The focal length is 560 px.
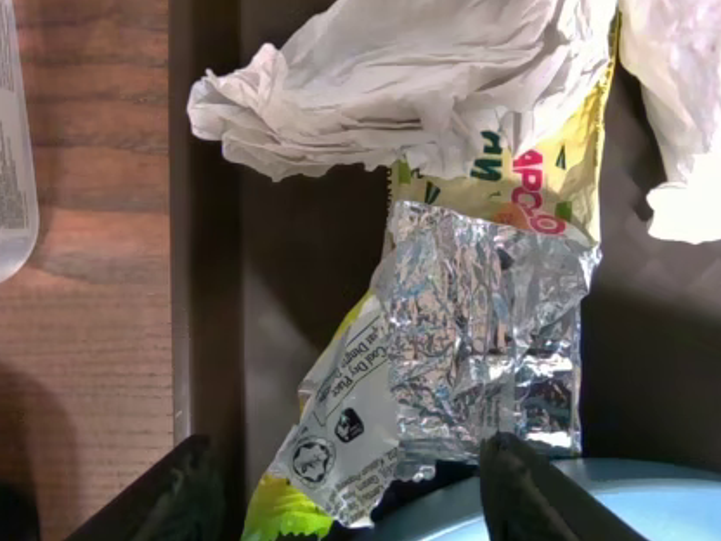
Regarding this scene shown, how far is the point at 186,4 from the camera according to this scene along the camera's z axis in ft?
0.472

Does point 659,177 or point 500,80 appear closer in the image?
point 500,80

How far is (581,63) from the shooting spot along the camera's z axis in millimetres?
115

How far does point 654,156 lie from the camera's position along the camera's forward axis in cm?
14.9

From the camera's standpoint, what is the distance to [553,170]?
0.455 ft

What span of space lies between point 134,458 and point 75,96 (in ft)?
0.326

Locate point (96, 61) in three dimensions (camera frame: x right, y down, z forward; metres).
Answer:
(-0.070, -0.055, 0.145)

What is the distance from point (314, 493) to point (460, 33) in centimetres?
9.4

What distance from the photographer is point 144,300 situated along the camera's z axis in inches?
5.94

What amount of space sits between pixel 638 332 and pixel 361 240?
3.10 inches

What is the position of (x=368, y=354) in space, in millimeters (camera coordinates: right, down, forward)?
(1, 15, 100)

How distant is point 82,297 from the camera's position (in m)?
0.151

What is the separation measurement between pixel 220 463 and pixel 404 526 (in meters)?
0.054

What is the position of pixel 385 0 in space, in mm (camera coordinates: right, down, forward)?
(5, -58, 120)

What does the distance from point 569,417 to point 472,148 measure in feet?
0.226

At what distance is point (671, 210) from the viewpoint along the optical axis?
137 mm

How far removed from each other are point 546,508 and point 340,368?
0.141 ft

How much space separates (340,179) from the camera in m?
0.149

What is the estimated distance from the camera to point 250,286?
150mm

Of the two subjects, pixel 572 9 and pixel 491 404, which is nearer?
pixel 572 9

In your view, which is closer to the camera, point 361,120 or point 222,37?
point 361,120
